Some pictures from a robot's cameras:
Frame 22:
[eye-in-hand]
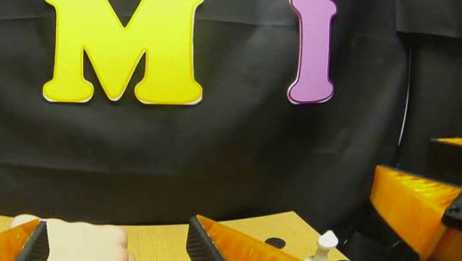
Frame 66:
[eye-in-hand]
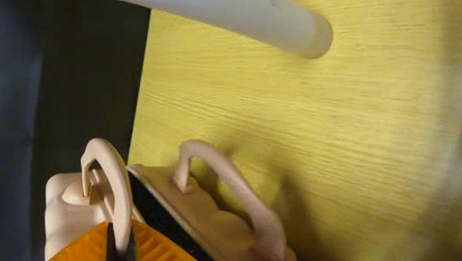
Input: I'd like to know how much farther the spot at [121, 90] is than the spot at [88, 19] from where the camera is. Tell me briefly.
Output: Approximately 61 millimetres.
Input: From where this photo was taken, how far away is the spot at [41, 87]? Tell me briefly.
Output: Roughly 343 millimetres from the viewpoint.
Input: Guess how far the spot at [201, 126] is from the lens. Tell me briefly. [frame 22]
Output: Somewhere near 593 millimetres.
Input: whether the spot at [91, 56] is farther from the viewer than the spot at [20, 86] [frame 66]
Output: yes
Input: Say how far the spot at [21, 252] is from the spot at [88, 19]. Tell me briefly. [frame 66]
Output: Just about 497 millimetres.
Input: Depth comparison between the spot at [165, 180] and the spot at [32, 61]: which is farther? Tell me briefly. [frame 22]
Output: The spot at [165, 180] is more distant.
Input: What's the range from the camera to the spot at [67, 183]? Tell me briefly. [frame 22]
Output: Roughly 520 millimetres.
